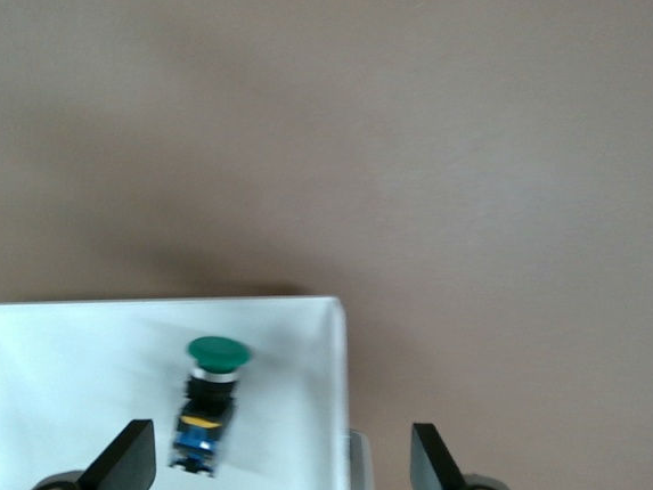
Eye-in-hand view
Depth-wise, along the approach, the green-capped button located at 211,392 lies in front of the fingers by 11.2 cm.
